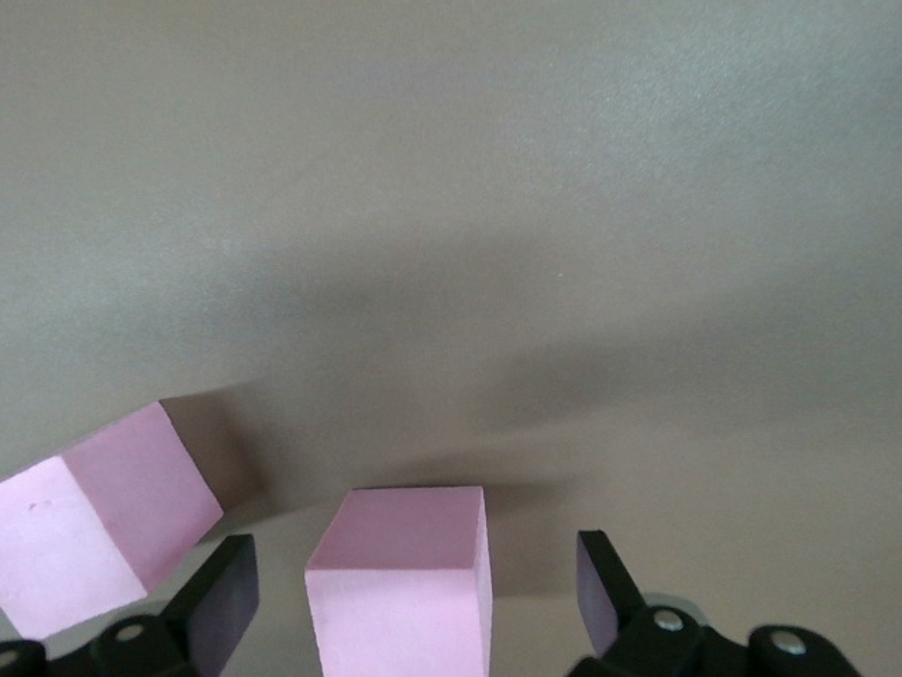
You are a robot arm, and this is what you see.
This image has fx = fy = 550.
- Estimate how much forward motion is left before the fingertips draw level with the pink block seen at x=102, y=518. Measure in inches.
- ~1.4 in
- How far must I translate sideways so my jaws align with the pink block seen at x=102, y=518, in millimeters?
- 118 mm left
